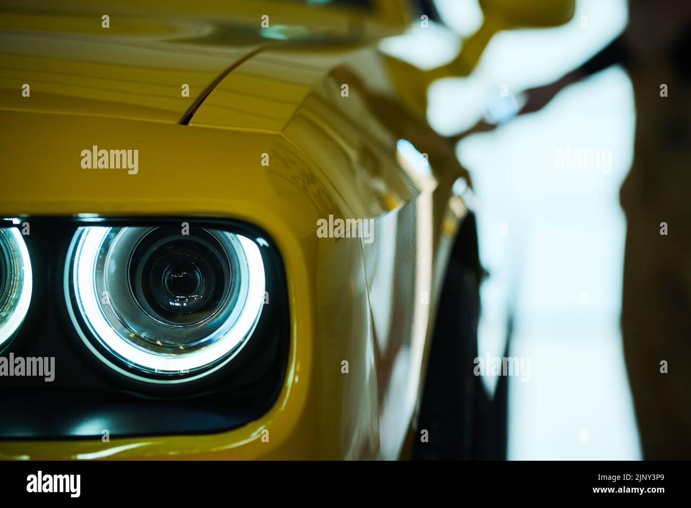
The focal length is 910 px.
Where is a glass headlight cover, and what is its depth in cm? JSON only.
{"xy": [165, 298], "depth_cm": 80.6}
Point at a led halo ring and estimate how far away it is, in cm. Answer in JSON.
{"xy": [141, 355], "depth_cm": 79.2}
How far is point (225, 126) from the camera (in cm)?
76.0
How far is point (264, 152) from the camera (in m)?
0.75
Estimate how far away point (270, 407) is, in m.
0.76
